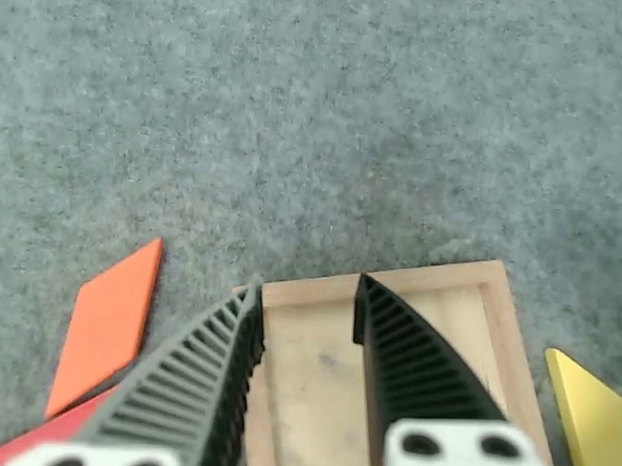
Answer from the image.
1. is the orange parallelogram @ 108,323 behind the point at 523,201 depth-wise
no
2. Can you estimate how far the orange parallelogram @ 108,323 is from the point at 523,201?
Roughly 17.8 cm in a straight line.
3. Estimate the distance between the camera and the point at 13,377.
It's about 16.9 cm away.
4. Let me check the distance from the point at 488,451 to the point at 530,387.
About 12.5 cm apart.
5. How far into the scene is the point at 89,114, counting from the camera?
Around 20.2 cm.
